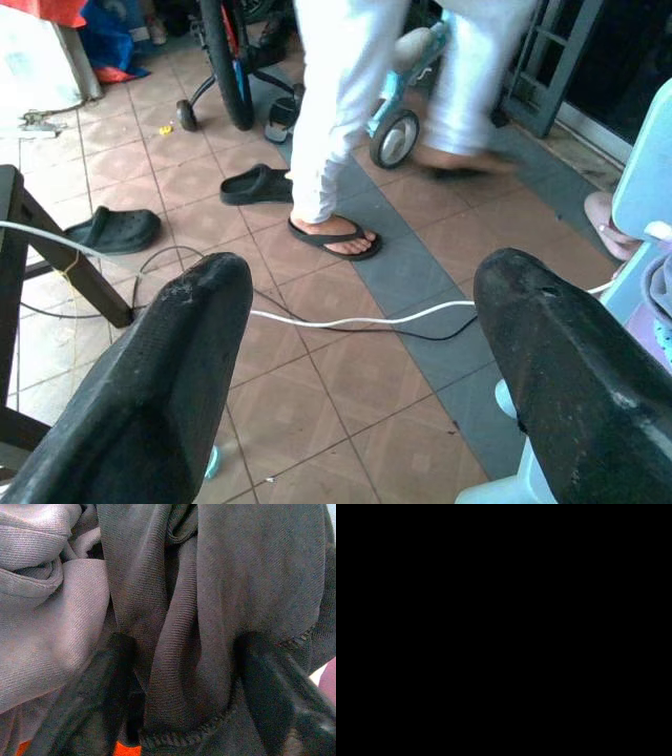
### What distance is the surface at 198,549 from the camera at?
approx. 7.7 cm

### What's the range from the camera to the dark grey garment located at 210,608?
approx. 7.7 cm

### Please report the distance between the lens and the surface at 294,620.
approx. 9.7 cm

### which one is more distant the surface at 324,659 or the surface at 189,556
the surface at 324,659

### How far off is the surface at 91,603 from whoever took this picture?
approx. 9.9 cm

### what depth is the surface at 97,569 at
approx. 10.4 cm

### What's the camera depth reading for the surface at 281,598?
approx. 9.5 cm

